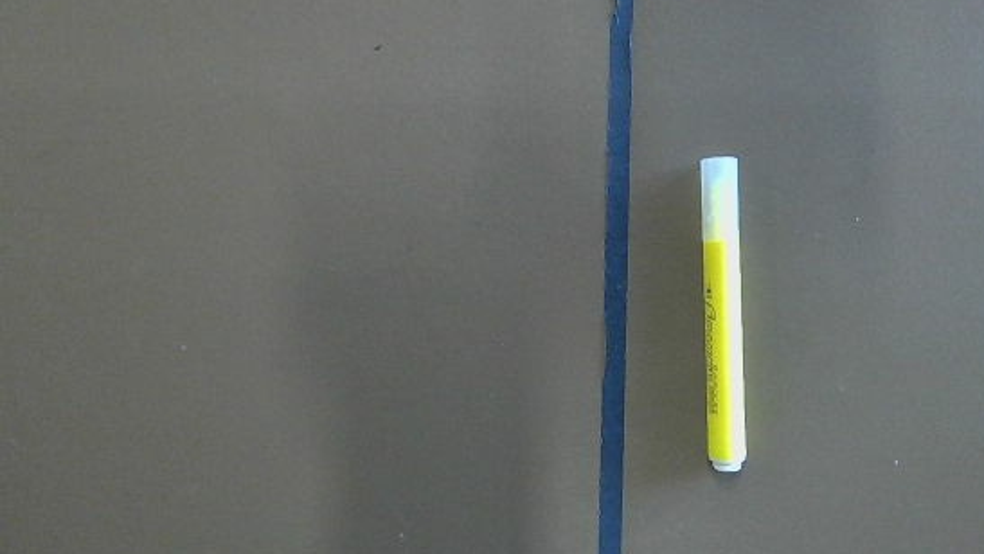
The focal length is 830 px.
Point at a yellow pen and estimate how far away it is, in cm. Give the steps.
Position in the image: (716, 169)
Opposite edges: (717, 157), (727, 471)
Size in pixels = √((727 − 717)² + (471 − 157)²) = 314 px
True size ≈ 13.2 cm
Distance from the camera = focal length × true size ÷ size in pixels = 830 × 13.2 ÷ 314 = 34.9 cm
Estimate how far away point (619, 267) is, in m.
0.366
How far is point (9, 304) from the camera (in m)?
0.388
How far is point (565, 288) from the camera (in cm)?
36.7
